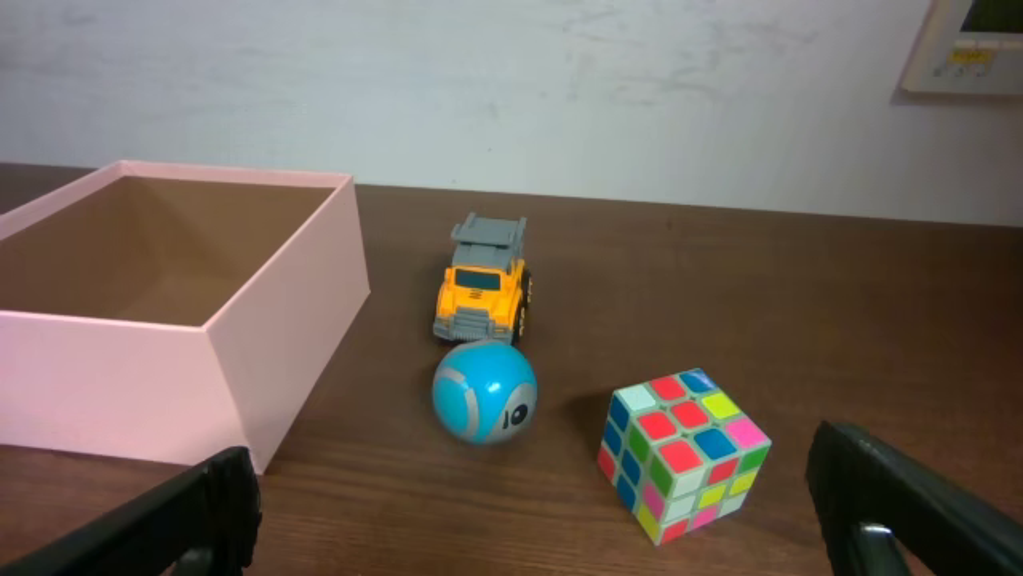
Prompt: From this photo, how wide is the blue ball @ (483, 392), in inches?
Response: The real width of the blue ball @ (483, 392) is roughly 2.3 in.

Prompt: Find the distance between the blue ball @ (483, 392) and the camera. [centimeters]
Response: The range from the camera to the blue ball @ (483, 392) is 27.4 cm.

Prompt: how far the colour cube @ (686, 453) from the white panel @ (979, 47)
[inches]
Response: The vector from the colour cube @ (686, 453) to the white panel @ (979, 47) has a length of 21.2 in.

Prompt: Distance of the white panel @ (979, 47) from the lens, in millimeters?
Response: The depth of the white panel @ (979, 47) is 489 mm.

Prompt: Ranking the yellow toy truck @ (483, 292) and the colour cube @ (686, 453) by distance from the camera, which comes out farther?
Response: Between the colour cube @ (686, 453) and the yellow toy truck @ (483, 292), the one that lies farther from the camera is the yellow toy truck.

